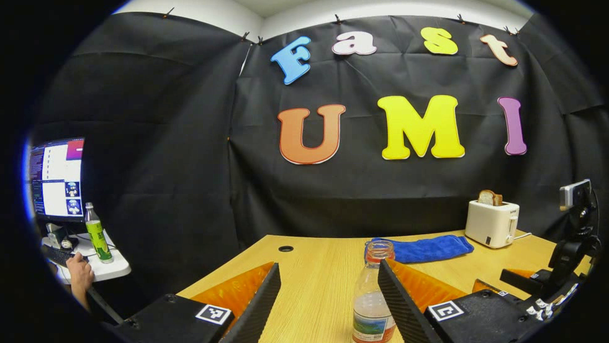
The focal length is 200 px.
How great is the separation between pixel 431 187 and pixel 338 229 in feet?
1.296

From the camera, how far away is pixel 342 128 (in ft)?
2.411

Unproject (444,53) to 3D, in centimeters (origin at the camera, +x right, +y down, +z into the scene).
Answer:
(62.6, -65.9, 58.7)

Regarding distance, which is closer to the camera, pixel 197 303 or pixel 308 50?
pixel 197 303

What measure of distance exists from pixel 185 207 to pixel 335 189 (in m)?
0.586

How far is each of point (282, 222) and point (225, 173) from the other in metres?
0.346

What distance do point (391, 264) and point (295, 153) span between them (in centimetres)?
68.1

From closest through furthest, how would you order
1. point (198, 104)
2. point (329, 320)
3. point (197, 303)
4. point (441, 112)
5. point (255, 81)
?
point (197, 303) → point (329, 320) → point (441, 112) → point (198, 104) → point (255, 81)

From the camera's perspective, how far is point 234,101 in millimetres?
887

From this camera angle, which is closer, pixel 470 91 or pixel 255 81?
pixel 470 91

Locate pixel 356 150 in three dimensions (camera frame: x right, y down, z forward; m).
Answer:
(0.191, -0.091, 0.702)

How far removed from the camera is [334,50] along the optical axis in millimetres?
792

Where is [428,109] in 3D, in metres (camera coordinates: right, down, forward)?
(0.465, -0.282, 0.615)

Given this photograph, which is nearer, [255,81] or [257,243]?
[257,243]

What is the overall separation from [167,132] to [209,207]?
38.7 cm

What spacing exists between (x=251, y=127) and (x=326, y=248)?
0.648 m

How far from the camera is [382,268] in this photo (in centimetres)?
12.6

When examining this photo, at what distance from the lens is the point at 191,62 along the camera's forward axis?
2.213ft

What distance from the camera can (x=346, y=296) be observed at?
0.318 metres

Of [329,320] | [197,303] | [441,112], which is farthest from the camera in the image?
[441,112]

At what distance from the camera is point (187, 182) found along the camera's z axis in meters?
0.673

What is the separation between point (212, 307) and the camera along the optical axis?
67mm

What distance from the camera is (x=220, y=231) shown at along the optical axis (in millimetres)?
748
